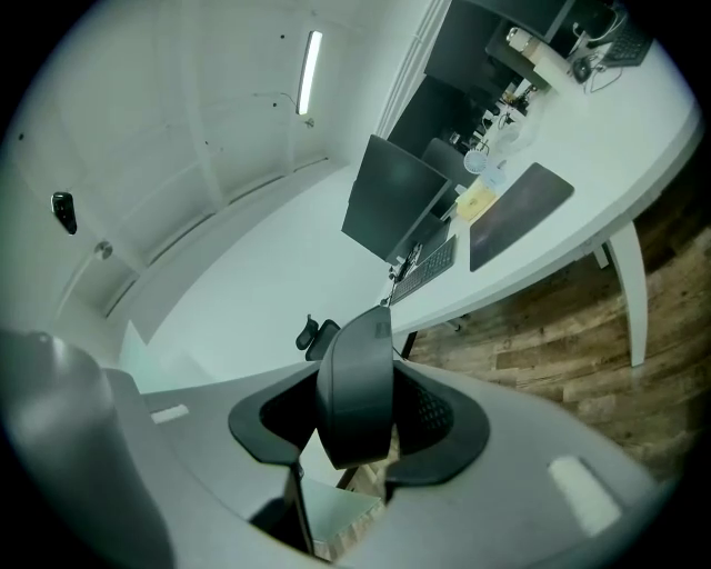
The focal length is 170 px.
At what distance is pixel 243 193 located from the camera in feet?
8.02

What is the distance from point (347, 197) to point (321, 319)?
84.11 inches

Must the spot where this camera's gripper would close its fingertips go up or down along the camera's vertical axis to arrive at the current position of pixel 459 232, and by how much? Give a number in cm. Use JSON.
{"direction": "up", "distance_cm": 21.6}

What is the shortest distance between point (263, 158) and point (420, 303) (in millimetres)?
3476

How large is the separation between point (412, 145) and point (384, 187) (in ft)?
1.26

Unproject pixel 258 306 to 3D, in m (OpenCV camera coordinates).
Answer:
(-1.086, 0.270, 1.678)

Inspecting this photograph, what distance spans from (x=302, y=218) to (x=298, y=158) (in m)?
1.86

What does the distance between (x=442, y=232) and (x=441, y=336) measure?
3.749ft

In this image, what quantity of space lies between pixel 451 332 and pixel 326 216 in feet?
7.39

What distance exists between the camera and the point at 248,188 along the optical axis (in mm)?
2493

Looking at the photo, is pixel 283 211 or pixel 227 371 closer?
pixel 227 371

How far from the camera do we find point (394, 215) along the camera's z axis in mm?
674

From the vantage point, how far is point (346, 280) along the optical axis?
6.617 ft

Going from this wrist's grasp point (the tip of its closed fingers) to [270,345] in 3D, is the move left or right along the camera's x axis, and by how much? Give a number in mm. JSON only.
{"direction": "left", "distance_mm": 873}

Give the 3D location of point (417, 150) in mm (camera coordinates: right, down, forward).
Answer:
(307, -671, 703)

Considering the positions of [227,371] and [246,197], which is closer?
[227,371]

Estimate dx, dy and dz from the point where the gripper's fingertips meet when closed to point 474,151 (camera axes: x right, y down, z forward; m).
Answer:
(0.332, -0.412, 0.230)

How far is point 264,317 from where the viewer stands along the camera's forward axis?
5.390ft

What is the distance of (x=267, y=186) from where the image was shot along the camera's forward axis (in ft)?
8.52

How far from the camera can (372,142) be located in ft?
1.59

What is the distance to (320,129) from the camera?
2.78 meters

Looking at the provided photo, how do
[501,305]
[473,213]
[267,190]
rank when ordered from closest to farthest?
[473,213]
[501,305]
[267,190]

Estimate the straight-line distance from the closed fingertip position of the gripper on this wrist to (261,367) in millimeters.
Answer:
1798

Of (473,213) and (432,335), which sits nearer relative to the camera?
(473,213)

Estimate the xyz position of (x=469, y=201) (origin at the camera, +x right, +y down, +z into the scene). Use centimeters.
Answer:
(33.2, -23.7, 41.5)

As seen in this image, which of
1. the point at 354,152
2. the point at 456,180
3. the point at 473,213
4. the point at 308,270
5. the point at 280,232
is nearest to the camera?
the point at 473,213

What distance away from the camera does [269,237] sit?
210.7 cm
